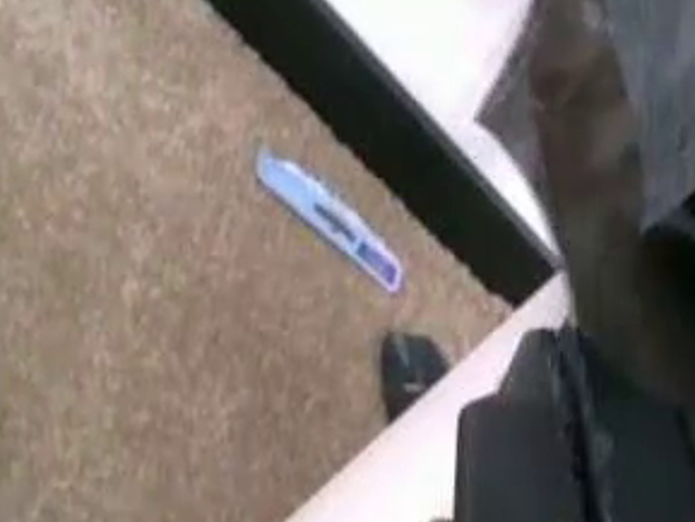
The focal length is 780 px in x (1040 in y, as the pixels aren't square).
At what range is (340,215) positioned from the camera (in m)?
0.514

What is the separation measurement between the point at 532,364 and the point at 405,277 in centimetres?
40.6

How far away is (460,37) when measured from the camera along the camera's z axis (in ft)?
1.584

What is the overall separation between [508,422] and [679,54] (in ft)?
0.174

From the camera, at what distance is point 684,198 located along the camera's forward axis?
12.4 cm

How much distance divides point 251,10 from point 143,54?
72 millimetres

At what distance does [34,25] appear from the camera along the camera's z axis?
0.418 metres

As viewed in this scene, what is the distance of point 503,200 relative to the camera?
0.548 metres

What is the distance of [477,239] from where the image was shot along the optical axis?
0.568 meters

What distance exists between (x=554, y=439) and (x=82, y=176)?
1.092ft

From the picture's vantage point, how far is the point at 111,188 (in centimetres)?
41.5

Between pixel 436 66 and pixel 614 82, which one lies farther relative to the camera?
pixel 436 66

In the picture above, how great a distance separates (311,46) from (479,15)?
0.345 ft

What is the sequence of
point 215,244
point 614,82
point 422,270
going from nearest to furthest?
point 614,82 → point 215,244 → point 422,270

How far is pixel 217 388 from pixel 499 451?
0.312 meters

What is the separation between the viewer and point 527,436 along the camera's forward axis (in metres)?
0.116

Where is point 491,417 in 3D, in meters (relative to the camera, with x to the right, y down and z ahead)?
(0.023, 0.018, 0.121)

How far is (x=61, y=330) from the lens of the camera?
0.370m

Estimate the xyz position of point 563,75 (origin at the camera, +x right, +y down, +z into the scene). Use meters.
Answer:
(0.041, -0.026, 0.144)

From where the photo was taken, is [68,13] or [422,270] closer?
[68,13]

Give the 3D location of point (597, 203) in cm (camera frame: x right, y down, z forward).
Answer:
(4.6, -0.8, 13.8)

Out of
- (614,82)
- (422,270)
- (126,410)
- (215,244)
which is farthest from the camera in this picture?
(422,270)
